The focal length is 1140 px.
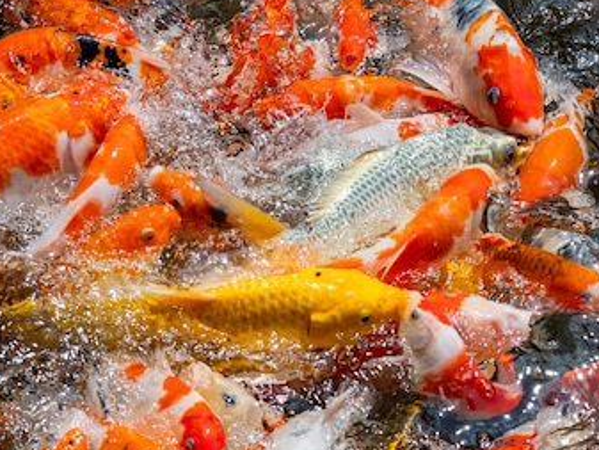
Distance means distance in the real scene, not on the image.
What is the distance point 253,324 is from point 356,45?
1.65 metres

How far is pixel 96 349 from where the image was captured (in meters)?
3.63

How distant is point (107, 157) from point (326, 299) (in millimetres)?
1001

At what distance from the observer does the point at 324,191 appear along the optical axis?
412 cm

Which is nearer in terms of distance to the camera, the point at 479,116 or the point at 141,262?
the point at 141,262

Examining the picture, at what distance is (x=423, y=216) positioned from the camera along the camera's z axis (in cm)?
385

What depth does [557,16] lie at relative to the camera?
5.18 m

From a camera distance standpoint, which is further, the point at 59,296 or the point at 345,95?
the point at 345,95

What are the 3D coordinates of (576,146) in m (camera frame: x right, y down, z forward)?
(1.07, -0.30, 4.39)

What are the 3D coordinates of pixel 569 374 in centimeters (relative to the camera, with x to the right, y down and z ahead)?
(87, 48, 366)

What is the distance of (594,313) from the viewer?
12.6 ft

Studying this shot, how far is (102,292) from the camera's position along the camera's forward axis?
3643mm

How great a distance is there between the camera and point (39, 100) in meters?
4.20

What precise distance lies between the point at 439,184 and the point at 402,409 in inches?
36.0

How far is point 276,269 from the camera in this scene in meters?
3.80

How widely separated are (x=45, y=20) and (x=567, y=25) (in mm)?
2292

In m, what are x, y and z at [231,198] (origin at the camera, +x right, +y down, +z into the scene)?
(-0.23, -0.09, 3.88)

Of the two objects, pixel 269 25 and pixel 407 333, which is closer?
pixel 407 333

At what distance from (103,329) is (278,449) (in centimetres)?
70

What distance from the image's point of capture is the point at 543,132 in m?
4.43

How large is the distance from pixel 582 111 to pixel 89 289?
221cm
